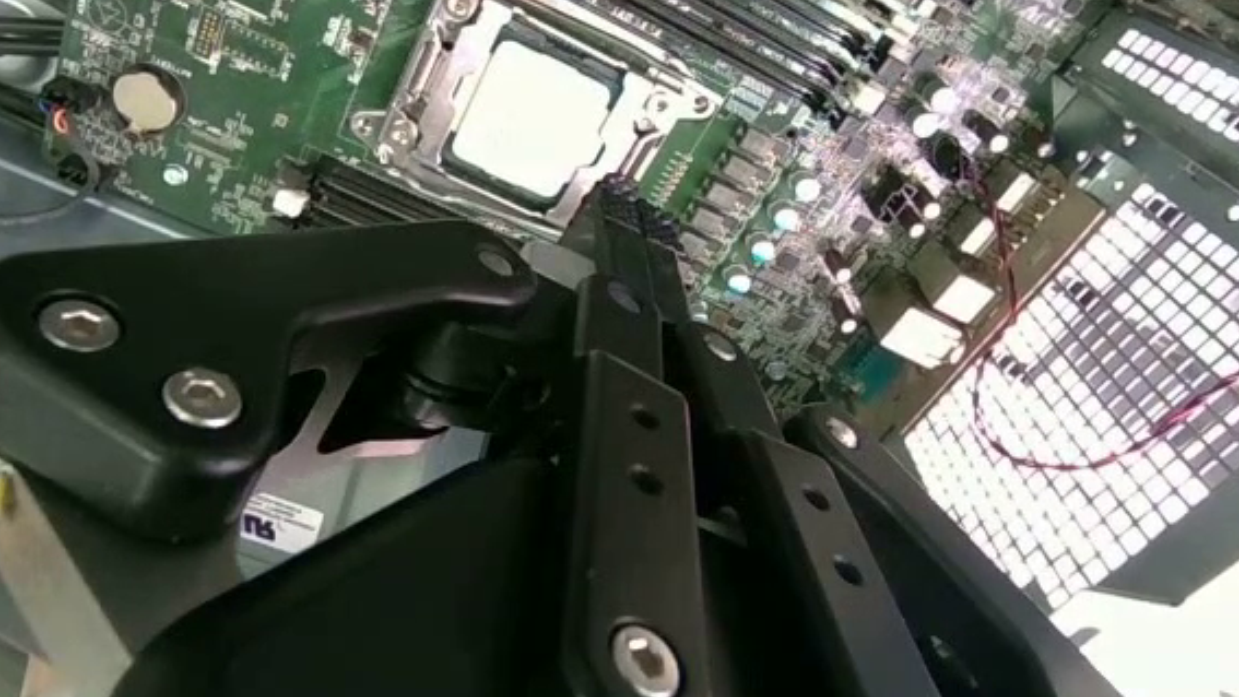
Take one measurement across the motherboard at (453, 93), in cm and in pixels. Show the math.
True span ≈ 31.3 cm
Opposite edges: (57, 93), (1049, 93)
Apparent span = 1049 − 57 = 992 px
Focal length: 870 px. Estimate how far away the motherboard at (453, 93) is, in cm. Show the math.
Depth = focal length × true span / apparent span = 870 × 31.3 / 992 = 27.5 cm
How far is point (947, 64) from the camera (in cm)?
26.8
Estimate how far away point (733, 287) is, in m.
0.305
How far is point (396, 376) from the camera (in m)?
0.107
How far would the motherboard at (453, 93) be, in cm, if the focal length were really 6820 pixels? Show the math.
Depth = focal length × true span / apparent span = 6820 × 31.3 / 992 = 215.2 cm
